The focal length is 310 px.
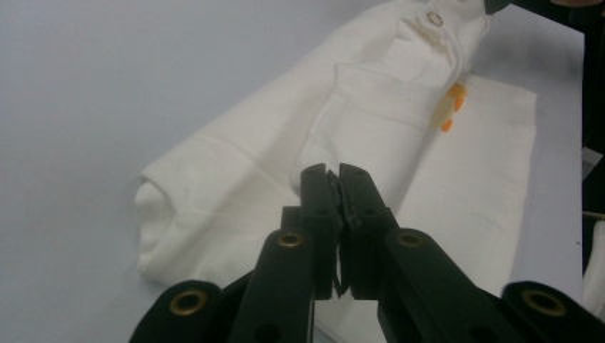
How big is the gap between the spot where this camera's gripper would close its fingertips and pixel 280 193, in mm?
58

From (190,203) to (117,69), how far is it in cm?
13.2

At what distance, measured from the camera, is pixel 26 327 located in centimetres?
11.5

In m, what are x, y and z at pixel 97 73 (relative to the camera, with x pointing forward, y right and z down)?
(0.201, -0.134, -0.064)

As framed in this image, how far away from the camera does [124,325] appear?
0.396ft

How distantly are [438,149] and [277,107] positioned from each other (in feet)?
0.385

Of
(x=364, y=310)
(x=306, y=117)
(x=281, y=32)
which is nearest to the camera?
(x=364, y=310)

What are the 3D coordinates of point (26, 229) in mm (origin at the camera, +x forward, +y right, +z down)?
(136, -123, 25)

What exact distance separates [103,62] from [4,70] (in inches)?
2.06

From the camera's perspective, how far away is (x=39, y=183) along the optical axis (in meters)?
0.151

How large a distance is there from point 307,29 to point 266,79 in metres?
0.092

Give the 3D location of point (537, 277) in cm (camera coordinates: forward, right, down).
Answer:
(17.1, 13.0, 5.9)

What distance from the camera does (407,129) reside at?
0.620 ft

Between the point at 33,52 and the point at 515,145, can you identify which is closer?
the point at 33,52

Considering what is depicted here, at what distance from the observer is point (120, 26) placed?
23.6cm

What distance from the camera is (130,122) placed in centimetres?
18.2

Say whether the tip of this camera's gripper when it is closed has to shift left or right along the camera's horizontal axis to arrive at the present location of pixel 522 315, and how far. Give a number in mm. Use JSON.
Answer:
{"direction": "right", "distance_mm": 29}

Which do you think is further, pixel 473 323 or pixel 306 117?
pixel 306 117

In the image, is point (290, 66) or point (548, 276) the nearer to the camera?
point (548, 276)

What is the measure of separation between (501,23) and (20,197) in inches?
20.28

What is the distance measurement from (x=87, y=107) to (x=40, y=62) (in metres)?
0.053

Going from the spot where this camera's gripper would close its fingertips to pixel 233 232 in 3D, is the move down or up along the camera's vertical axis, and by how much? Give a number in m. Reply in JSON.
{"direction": "down", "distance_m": 0.019}

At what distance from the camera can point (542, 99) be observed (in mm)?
298

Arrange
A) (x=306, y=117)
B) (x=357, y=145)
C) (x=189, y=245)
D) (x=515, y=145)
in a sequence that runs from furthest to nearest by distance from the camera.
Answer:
(x=515, y=145)
(x=306, y=117)
(x=357, y=145)
(x=189, y=245)

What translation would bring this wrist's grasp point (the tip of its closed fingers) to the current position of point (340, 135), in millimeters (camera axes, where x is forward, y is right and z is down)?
(53, 10, -27)

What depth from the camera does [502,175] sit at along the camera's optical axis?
0.215 meters

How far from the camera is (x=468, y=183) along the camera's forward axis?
8.00 inches
